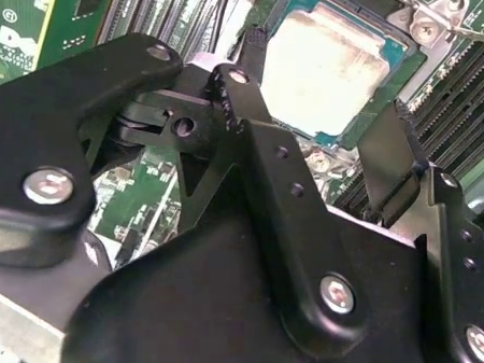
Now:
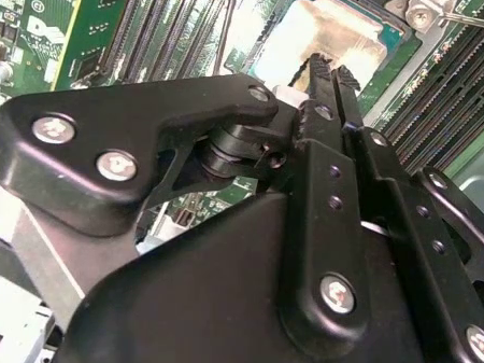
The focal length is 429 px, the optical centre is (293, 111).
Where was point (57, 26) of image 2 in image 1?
[32, 37]
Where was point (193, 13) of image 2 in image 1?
[178, 25]
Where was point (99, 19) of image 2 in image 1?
[74, 32]
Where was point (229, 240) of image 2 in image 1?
on the gripper
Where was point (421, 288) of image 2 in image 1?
on the gripper
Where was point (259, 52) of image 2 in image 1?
hidden
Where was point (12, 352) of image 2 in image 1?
out of view
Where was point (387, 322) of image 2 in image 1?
on the gripper
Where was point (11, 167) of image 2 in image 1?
out of view
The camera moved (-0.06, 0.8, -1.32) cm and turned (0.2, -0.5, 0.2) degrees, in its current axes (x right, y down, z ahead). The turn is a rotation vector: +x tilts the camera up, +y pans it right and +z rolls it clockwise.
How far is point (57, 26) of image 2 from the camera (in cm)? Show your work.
In image 1: (32, 37)
Lens distortion: small
Without the rotation = (32, 37) rotated by (-0.2, 0.5, -0.2) degrees = (37, 40)
Disparity in x = 37 - 57 = -20 px
Pixels from centre = 37 - 293 = -256 px
Depth = (focal length * move right - pixels from centre * move ahead) / disparity = (429 * (-0.06) - (-256) * (-1.32)) / (-20) = (-25.74 - 337.92) / (-20) = -363.66 / (-20) = 18.2 cm
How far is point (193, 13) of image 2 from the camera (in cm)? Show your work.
In image 1: (178, 25)
Lens distortion: small
Without the rotation = (178, 25) rotated by (-0.2, 0.5, -0.2) degrees = (182, 27)
Disparity in y = 27 - 13 = 14 px
Pixels from centre = 27 - 111 = -84 px
Depth = (focal length * move down - pixels from centre * move ahead) / disparity = (429 * 0.8 - (-84) * (-1.32)) / 14 = (343.2 - 110.88) / 14 = 232.32 / 14 = 16.6 cm
